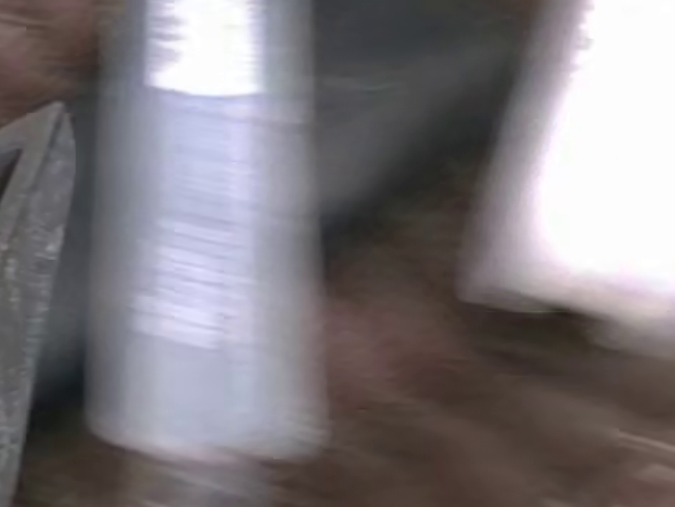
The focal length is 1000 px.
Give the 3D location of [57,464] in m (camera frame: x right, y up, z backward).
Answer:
(-0.076, -0.057, -0.275)

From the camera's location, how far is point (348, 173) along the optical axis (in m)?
0.271

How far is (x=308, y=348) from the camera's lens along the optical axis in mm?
277

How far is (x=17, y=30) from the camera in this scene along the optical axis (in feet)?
0.861

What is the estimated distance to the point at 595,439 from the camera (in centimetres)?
21.3

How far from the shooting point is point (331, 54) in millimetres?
268

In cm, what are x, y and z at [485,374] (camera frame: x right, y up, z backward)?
(3.8, -3.1, -26.1)

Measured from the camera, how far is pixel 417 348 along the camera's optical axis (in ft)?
0.913

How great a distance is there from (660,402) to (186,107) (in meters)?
0.135

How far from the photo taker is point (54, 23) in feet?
0.882

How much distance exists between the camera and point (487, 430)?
240 millimetres

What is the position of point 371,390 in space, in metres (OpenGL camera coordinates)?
(0.009, -0.037, -0.276)

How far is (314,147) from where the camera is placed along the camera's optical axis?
26.8 centimetres
